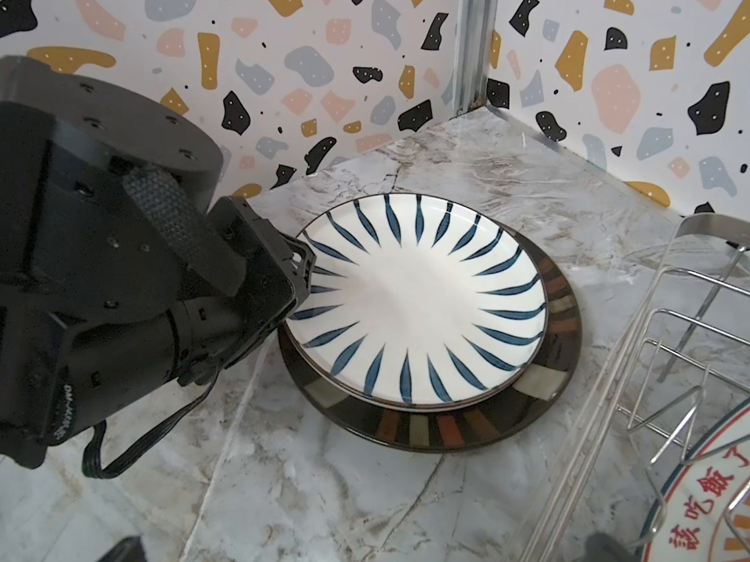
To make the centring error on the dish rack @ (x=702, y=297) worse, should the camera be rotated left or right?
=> Left
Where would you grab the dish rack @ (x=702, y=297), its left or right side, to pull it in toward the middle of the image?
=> Left
